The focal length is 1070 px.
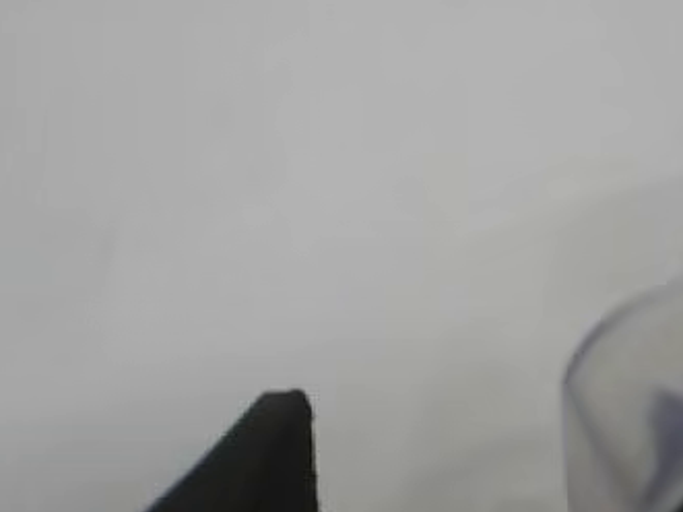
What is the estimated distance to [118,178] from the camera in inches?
10.14

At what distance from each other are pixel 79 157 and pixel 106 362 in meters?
0.068

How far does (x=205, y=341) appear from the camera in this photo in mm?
215

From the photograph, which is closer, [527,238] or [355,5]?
[527,238]

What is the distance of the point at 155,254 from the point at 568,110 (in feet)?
0.314

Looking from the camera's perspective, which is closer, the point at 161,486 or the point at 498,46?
the point at 161,486

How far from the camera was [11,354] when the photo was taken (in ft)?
0.742

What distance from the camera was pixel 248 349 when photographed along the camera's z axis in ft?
0.690

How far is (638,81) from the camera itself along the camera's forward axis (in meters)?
0.236

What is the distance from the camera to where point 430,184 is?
22.9 cm

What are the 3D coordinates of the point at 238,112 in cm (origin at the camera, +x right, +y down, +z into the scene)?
(-2.5, -3.5, 26.4)

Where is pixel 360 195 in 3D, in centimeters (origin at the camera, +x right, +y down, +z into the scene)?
(0.4, -1.3, 23.3)

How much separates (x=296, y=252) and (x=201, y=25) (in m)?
0.097

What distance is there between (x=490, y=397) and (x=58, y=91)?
156mm

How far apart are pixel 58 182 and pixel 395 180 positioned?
82mm

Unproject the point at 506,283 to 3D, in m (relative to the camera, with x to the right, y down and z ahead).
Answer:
(0.032, 0.005, 0.205)

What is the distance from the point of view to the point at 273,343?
0.210 m

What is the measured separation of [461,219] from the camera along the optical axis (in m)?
0.220

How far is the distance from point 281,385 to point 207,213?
5.4 centimetres

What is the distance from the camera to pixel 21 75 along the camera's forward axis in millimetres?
298
